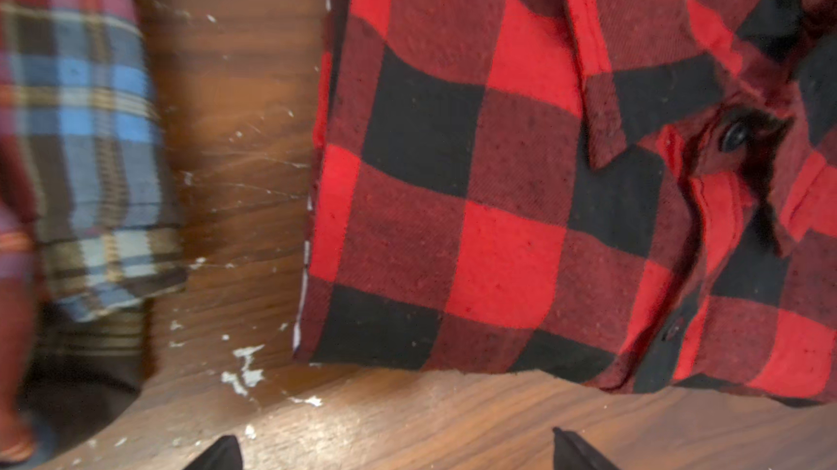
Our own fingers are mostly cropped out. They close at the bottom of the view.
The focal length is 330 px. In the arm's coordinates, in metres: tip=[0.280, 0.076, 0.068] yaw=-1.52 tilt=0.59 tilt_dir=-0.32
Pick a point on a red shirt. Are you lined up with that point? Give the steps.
Red shirt: at (511, 203)
Where the gripper would land: (349, 397)
Error right in the image ≈ 0.056 m
Error up in the image ≈ 0.076 m
Image right, in the arm's axes = (cos(yaw), sin(yaw)) = (cos(-1.52), sin(-1.52)) = (0.051, -0.999)
Image up, in the arm's axes = (-sin(yaw), cos(yaw)) = (0.999, 0.051)
Move = error right * image right + error up * image up = 0.056 * (0.051, -0.999) + 0.076 * (0.999, 0.051) = (0.079, -0.052) m
New position = tip + move = (0.280, 0.076) + (0.079, -0.052) = (0.359, 0.024) m
Length of the move = sqrt(0.079^2 + (-0.052)^2) = 0.095 m
Lined up (within 0.02 m)? 0.095 >= 0.02, so no
